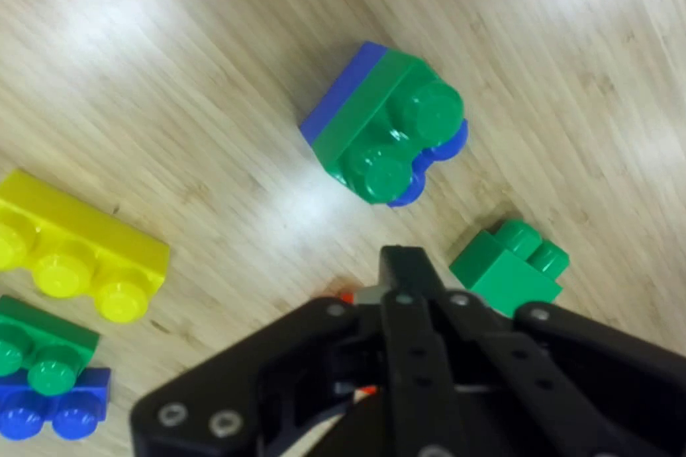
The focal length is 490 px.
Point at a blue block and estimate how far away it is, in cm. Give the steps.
Pixel: (364, 61)
Edges: (304, 136), (377, 44)
Apparent span = √((377 - 304)² + (136 - 44)²) = 117 px
True span ≈ 6.2 cm
Distance from the camera = focal length × true span / apparent span = 490 × 6.2 / 117 = 26.0 cm
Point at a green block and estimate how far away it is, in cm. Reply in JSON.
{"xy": [28, 340], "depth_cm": 29.7}
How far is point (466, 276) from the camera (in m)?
0.34
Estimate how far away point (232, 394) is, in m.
0.09
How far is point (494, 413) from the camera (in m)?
0.09
